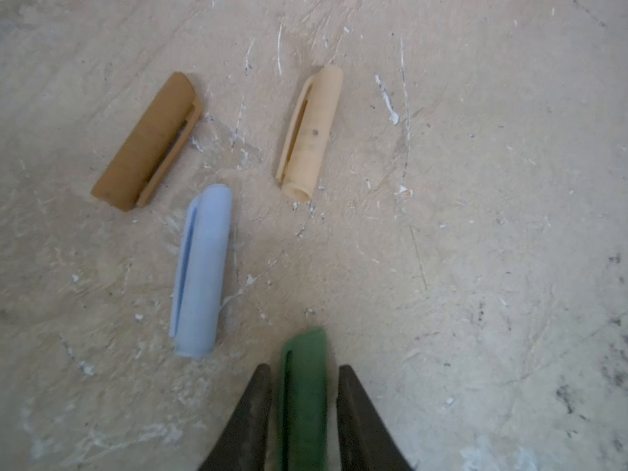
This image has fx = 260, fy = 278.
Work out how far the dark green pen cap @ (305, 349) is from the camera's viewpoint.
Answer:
9.3 cm.
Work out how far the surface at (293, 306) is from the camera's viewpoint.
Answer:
10.5 cm.
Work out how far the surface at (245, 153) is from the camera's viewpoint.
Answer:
11.5 cm.
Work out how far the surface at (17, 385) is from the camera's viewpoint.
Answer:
8.8 cm.
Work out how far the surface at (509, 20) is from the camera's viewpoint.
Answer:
14.9 cm.
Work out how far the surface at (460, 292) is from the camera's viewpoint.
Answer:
11.5 cm.
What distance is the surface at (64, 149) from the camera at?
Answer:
10.5 cm.
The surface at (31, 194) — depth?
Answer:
10.0 cm.
